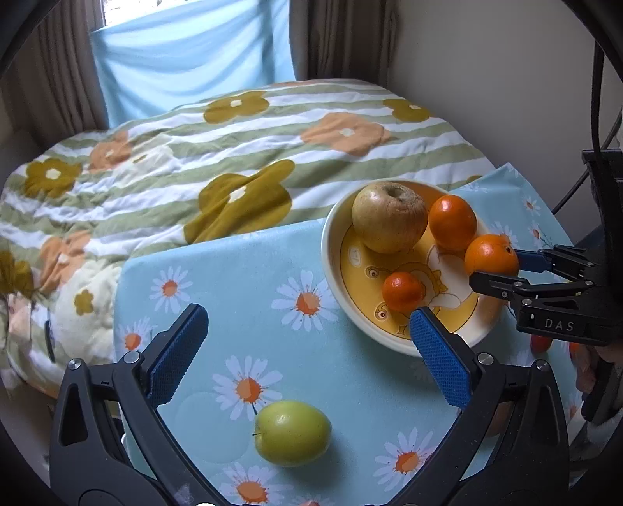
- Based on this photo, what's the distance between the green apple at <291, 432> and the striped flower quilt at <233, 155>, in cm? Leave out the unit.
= 68.5
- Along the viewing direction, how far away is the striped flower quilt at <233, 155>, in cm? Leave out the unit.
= 65.2
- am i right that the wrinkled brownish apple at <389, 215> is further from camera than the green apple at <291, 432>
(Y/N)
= Y.
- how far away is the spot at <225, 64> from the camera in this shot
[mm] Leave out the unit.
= 1017
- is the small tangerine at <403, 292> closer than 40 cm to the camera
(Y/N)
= Y.
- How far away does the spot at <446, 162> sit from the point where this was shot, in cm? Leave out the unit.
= 61.9
